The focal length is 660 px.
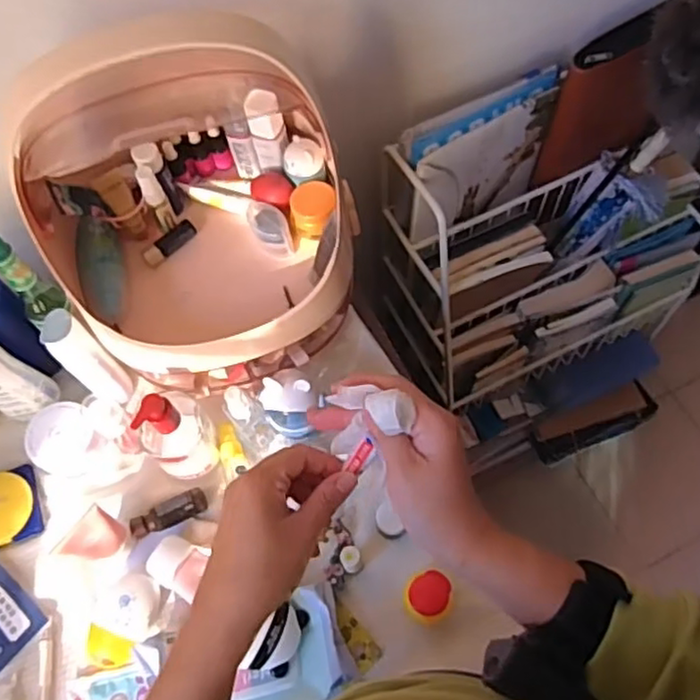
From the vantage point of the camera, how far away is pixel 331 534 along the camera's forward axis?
27.54 inches

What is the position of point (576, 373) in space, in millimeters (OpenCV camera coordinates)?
(421, 44, 1244)

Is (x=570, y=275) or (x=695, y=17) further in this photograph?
(x=570, y=275)

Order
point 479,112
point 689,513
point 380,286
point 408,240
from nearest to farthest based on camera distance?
point 479,112
point 408,240
point 380,286
point 689,513

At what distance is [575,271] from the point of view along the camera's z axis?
1.081 meters

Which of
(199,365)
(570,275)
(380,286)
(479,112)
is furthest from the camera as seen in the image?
(380,286)

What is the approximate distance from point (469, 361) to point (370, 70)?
475 mm

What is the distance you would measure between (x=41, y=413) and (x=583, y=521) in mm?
1148

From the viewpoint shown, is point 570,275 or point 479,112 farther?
point 570,275

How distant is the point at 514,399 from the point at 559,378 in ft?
0.325

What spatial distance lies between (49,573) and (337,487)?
0.438 meters

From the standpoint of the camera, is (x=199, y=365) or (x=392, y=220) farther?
(x=392, y=220)

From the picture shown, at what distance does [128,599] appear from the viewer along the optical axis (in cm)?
66.4

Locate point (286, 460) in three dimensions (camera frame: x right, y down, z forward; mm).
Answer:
(-41, 71, 424)

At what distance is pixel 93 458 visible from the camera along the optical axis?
0.742 metres

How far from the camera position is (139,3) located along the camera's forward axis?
0.616m

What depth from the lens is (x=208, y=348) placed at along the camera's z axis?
0.669 metres

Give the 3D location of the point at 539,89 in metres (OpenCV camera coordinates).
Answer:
(0.239, -0.328, 0.843)

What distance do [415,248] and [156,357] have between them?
1.443 feet

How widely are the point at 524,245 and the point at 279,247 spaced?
0.422m

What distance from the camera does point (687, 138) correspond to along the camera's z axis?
1.036 m

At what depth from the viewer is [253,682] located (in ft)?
2.059

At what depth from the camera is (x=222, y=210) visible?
0.737 metres
